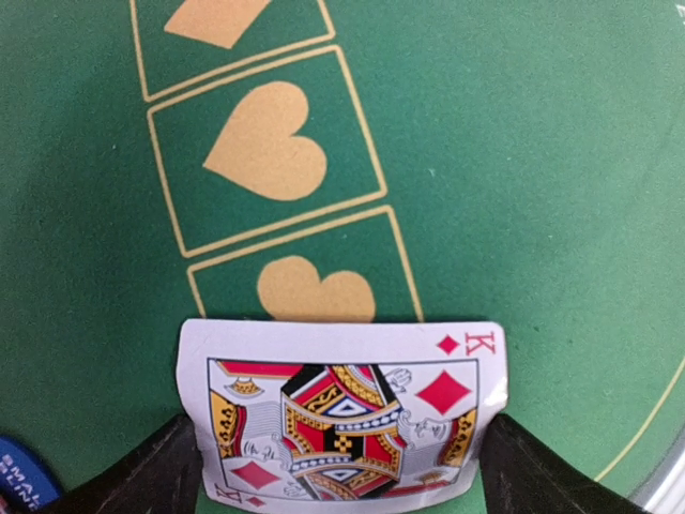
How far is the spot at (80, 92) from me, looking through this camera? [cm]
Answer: 8.4 cm.
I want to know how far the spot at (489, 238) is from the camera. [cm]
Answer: Somewhere near 9.2 cm.
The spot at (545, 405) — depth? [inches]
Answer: It's about 3.8 in away.
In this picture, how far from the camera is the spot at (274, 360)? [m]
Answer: Looks like 0.085 m.
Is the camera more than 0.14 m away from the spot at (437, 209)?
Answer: no
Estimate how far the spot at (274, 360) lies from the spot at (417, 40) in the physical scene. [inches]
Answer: About 3.6 in apart.
